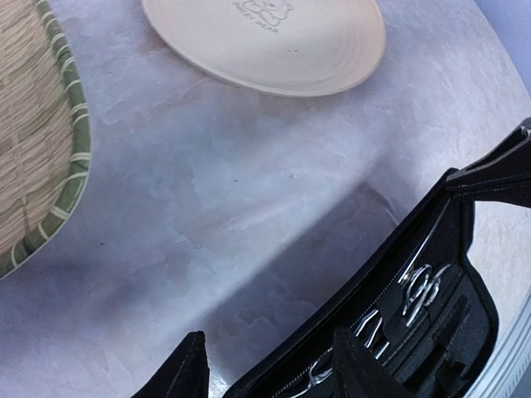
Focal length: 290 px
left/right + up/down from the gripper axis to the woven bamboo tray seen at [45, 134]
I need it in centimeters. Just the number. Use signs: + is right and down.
[-12.9, -6.2]
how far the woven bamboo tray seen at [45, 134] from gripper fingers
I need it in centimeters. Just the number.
16.1
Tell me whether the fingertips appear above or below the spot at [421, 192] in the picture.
below
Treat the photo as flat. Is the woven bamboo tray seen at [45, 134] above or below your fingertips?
above
